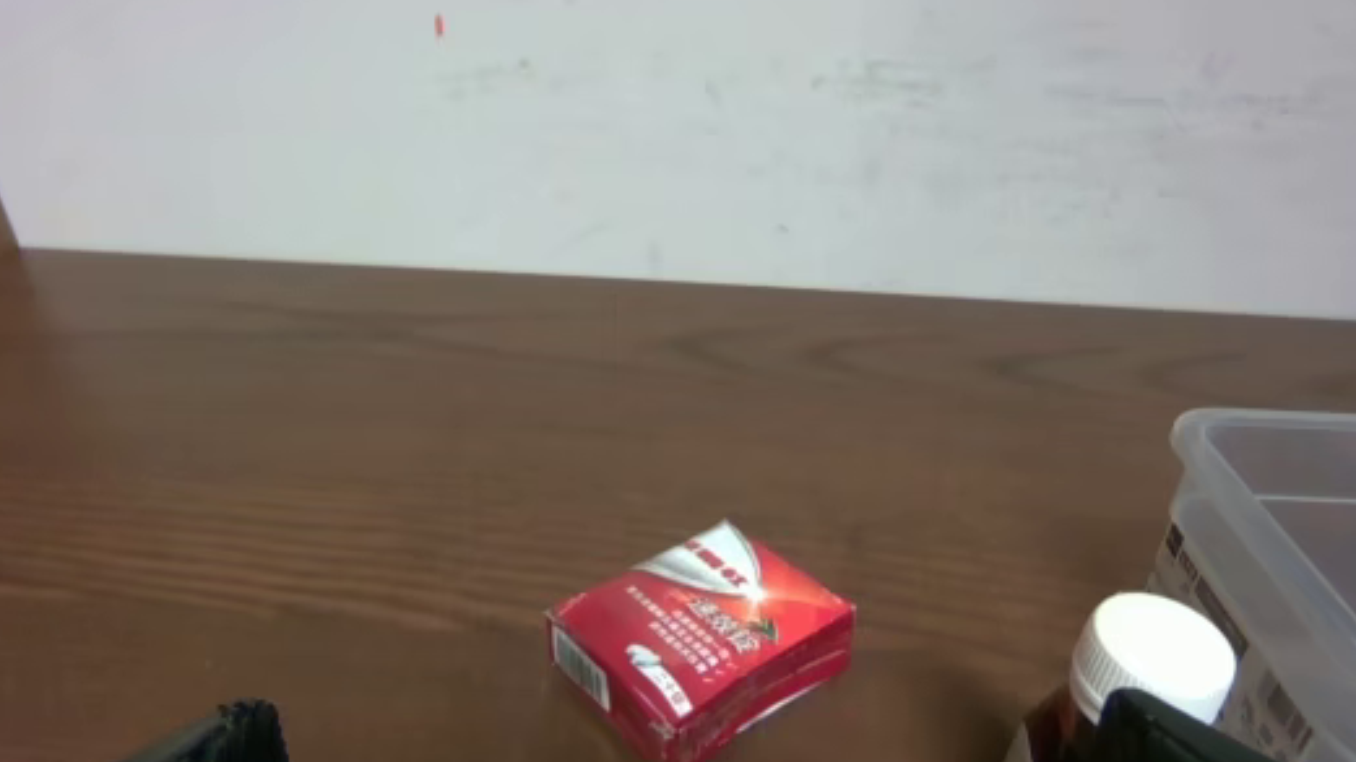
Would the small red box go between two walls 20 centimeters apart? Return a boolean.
true
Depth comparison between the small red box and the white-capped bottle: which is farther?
small red box
